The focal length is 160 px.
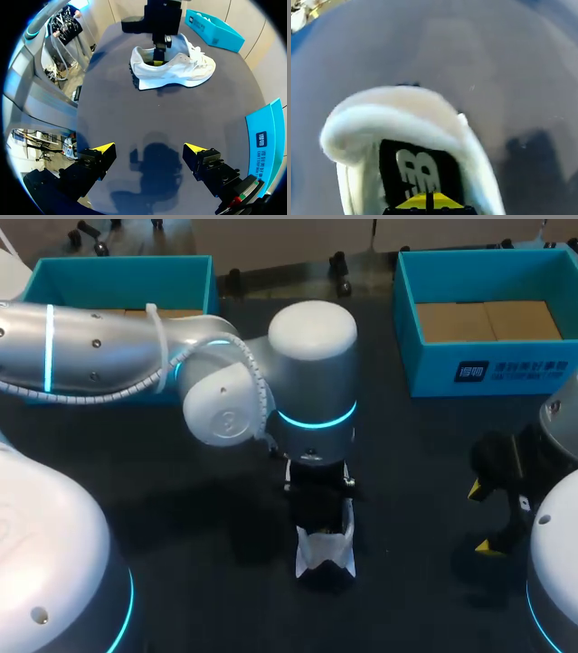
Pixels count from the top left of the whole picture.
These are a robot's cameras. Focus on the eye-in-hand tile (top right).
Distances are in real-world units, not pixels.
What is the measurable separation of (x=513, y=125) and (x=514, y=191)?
71mm

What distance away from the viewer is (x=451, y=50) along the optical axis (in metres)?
0.178

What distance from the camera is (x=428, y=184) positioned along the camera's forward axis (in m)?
0.102

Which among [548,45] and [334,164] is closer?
[334,164]

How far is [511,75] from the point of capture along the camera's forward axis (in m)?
0.168

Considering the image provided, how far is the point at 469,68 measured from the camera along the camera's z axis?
0.172 m

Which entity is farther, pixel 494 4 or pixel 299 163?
pixel 494 4

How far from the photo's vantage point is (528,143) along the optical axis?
0.150 meters

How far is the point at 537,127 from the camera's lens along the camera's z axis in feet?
0.502

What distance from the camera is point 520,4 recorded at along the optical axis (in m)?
0.197

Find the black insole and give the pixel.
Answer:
[416, 168]

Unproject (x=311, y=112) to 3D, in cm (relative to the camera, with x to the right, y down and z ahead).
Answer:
(-16.6, 0.1, 17.3)

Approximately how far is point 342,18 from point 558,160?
1.219 feet

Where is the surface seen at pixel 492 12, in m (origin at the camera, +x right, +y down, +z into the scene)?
(0.081, -0.137, 0.192)

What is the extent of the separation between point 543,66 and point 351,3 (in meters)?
0.318

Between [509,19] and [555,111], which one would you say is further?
[509,19]

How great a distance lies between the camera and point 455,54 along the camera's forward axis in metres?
0.177

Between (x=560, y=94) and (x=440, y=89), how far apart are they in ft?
0.505
